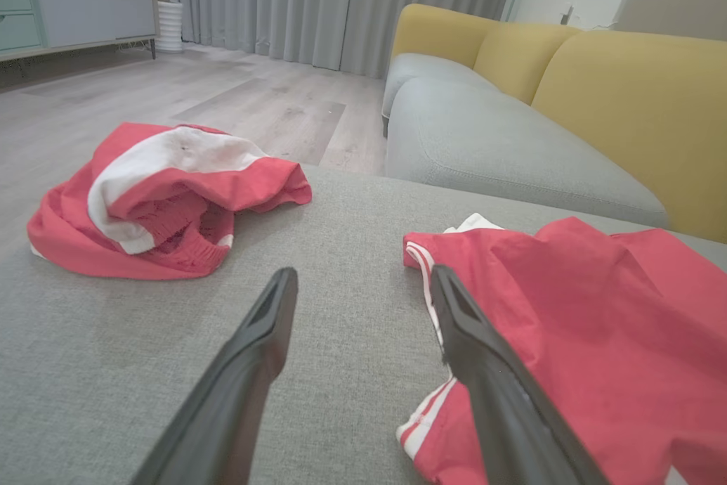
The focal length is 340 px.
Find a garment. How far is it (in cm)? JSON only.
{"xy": [135, 220], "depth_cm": 20.6}
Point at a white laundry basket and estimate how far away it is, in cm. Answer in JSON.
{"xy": [169, 44], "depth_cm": 280.8}
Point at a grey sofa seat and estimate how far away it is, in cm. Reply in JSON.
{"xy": [472, 143], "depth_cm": 73.9}
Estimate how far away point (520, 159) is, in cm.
71.4
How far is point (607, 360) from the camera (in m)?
0.234
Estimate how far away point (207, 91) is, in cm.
204.1
